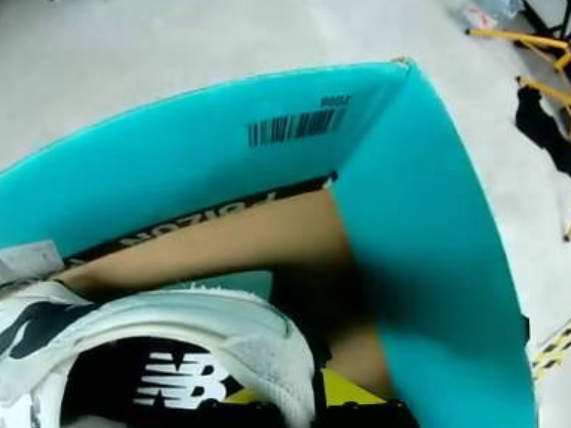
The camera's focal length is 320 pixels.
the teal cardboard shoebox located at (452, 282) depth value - 11.9 centimeters
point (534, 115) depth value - 133.2 centimeters
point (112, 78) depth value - 116.2 centimeters
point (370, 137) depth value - 16.0 centimeters
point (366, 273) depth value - 21.8 centimeters
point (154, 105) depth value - 9.3 centimeters
